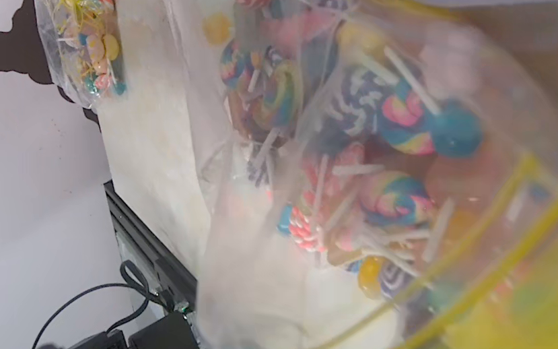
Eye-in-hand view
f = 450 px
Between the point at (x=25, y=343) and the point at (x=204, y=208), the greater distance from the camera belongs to the point at (x=25, y=343).
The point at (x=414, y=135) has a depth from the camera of six inches.
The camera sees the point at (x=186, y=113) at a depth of fourteen inches.
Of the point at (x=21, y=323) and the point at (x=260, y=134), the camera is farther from the point at (x=21, y=323).
